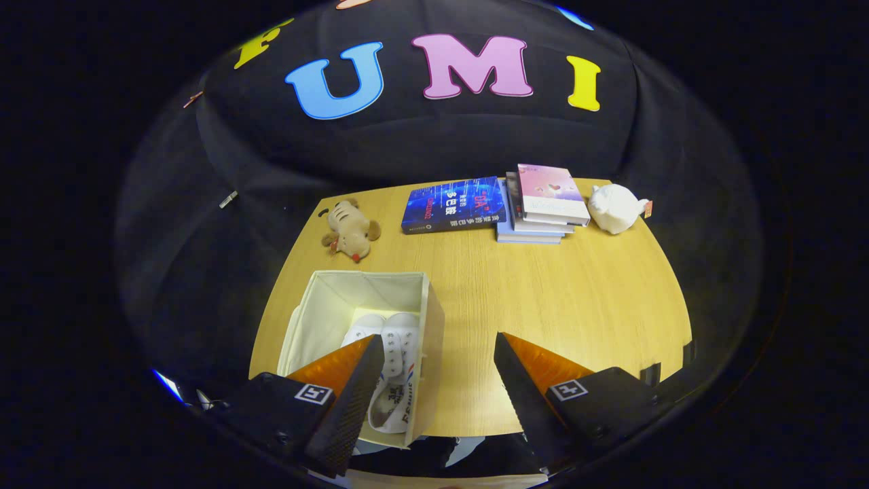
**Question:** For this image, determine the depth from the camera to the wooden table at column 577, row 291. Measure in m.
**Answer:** 0.403 meters

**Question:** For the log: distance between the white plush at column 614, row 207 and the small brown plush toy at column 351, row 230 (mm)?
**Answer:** 689 millimeters

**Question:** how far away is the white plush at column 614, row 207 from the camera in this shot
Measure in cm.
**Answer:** 42.3 centimeters

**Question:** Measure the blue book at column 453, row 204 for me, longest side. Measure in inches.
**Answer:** 10.7 inches

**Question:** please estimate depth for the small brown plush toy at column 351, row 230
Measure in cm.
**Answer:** 55.4 centimeters

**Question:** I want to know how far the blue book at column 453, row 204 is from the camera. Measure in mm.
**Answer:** 564 millimeters

